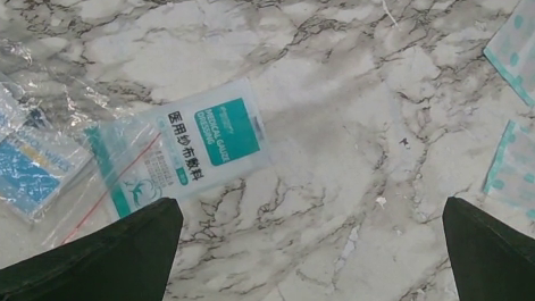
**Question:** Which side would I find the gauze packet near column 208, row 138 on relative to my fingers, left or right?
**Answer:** Left

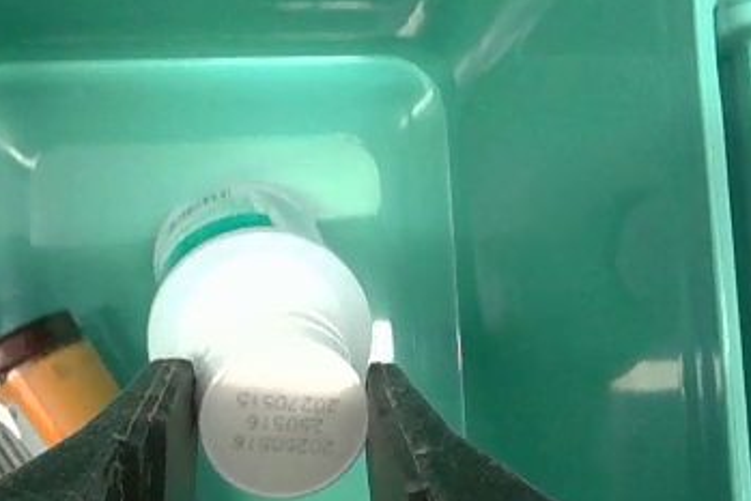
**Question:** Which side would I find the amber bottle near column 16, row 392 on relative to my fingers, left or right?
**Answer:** Left

